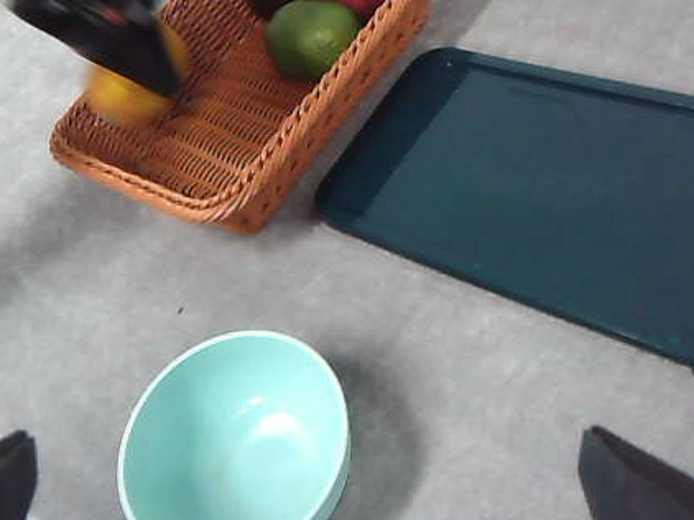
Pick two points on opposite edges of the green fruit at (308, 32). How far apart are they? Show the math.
True span ≈ 6.0 cm
Edge pixels: (278, 70), (333, 2)
Span in pixels = sqrt((333 - 278)^2 + (70 - 2)^2) = 87 px
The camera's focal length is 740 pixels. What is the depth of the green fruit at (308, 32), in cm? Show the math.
Distance = focal length * true span / span in pixels = 740 * 6.0 / 87 = 51.0 cm
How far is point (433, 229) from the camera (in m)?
0.45
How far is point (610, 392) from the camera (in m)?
0.37
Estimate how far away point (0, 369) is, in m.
0.51
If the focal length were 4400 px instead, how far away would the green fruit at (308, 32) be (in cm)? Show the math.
Distance = focal length * true span / span in pixels = 4400 * 6.0 / 87 = 303.4 cm
